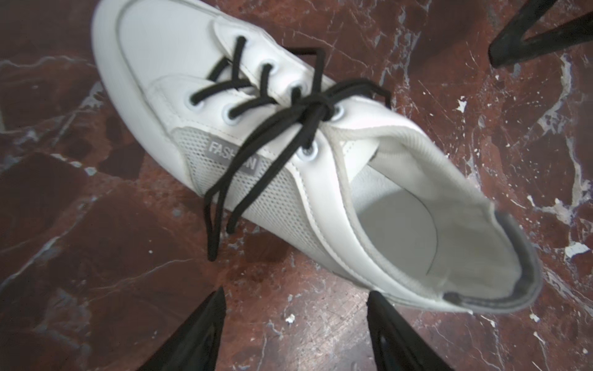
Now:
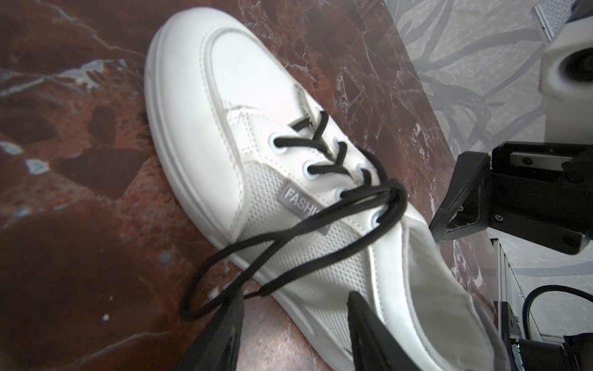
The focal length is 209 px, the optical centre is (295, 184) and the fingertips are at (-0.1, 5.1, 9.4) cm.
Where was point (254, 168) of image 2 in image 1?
[180, 134]
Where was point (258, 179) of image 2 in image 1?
[187, 142]
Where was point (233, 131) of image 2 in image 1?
[155, 107]
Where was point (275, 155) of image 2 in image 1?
[195, 113]
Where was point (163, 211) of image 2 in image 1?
[167, 181]
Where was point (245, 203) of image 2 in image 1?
[187, 165]
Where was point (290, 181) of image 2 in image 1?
[211, 134]
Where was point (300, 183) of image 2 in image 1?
[221, 133]
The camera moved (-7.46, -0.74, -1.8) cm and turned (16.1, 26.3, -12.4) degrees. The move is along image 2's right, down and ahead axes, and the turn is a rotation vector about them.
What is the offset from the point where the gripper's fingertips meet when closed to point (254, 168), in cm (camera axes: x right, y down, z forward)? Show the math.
In image 1: (180, 134)
Lens distortion: small
With the camera's turn undone = (180, 134) rotated by (-16.1, -26.3, 12.4) degrees = (28, 139)
Shift in x = 28 - 254 = -226 px
Pixels from centre = 28 - 295 = -267 px
Depth = (focal length × move right - pixels from centre × move ahead) / shift = (209 × (-7.46) - (-267) × (-1.8)) / (-226) = (-1559.14 - 480.6) / (-226) = -2039.74 / (-226) = 9.0 cm
Right of the camera = (x - centre x) × depth / focal length = (254 - 295) × 9.0 / 209 = -1.8 cm
Down from the camera = (y - centre y) × depth / focal length = (168 - 184) × 9.0 / 209 = -0.7 cm
Offset = (right, down, depth) - fingertips = (-1.8, -0.7, 9.0) - (-0.1, 5.1, 9.4) = (-1.7, -5.8, -0.4) cm
Would closing now pinch that exact spot? no
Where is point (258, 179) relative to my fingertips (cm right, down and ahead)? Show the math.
In image 1: (187, 142)
Lens distortion: small
With the camera's turn undone = (187, 142) rotated by (-16.1, -26.3, 12.4) degrees = (35, 152)
Shift in x = 35 - 258 = -223 px
Pixels from centre = 35 - 295 = -260 px
Depth = (focal length × move right - pixels from centre × move ahead) / shift = (209 × (-7.46) - (-260) × (-1.8)) / (-223) = (-1559.14 - 468) / (-223) = -2027.14 / (-223) = 9.1 cm
Right of the camera = (x - centre x) × depth / focal length = (258 - 295) × 9.1 / 209 = -1.6 cm
Down from the camera = (y - centre y) × depth / focal length = (179 - 184) × 9.1 / 209 = -0.2 cm
Offset = (right, down, depth) - fingertips = (-1.6, -0.2, 9.1) - (-0.1, 5.1, 9.4) = (-1.5, -5.3, -0.3) cm
Would closing now pinch that exact spot? no
